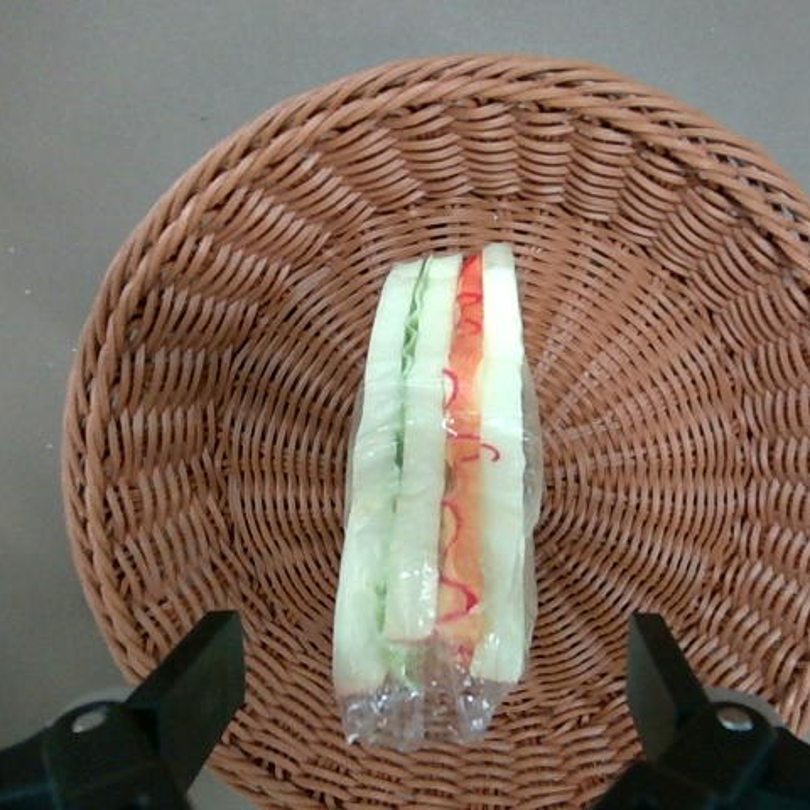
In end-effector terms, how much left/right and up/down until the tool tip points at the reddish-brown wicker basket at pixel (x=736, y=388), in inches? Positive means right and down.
4.4, -1.8
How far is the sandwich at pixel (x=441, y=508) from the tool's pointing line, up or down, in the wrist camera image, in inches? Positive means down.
-1.0
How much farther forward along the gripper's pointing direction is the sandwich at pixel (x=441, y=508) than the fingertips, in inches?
0.6
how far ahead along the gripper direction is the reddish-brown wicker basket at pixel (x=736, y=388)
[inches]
4.2
